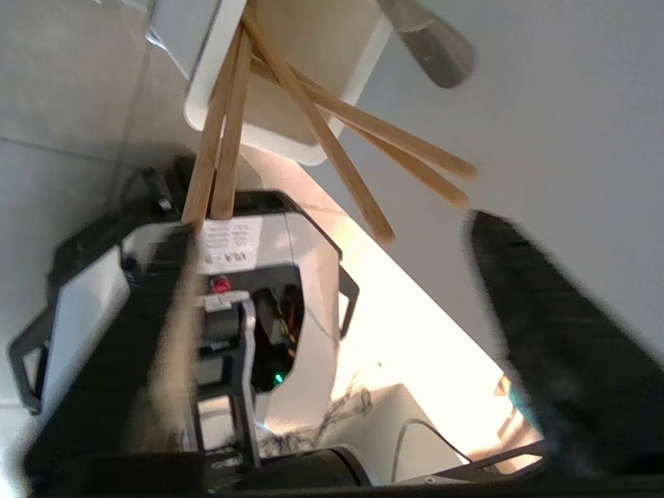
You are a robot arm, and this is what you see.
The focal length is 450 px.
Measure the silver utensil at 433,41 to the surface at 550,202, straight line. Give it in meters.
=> Approximately 0.082 meters.
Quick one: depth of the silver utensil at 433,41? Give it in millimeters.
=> Approximately 188 millimeters.
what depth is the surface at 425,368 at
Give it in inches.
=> Approximately 61.2 inches.
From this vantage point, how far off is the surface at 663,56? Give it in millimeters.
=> Approximately 136 millimeters.
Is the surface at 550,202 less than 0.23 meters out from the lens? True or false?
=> True.
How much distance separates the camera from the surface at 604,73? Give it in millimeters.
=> Approximately 147 millimeters.
